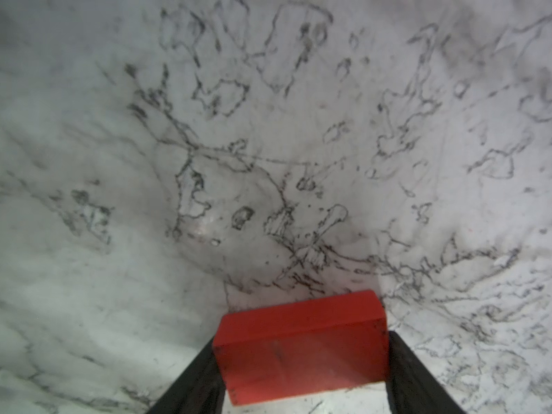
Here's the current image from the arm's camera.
> Say how far the spot at pixel (x=113, y=376) is from the spot at pixel (x=166, y=378). Use cm.
2.1 cm
> What's the as-the-crow-flies distance from the spot at pixel (x=435, y=321) to the spot at pixel (x=88, y=177)? Use cm.
12.3 cm
> I'd like the distance from the camera to the spot at pixel (x=185, y=165). Use cm.
6.9 cm
> How far away from the viewer does the spot at pixel (x=33, y=294) sit? Use cm.
8.7 cm
> The spot at pixel (x=113, y=376) or the spot at pixel (x=345, y=31): which one is farther away from the camera?
the spot at pixel (x=113, y=376)
> How long would a straight line from the spot at pixel (x=345, y=31) to the spot at pixel (x=33, y=294) be? Use cm.
12.4 cm
> I want to know how far the spot at pixel (x=435, y=321) is from the camera. Use cm.
8.1 cm
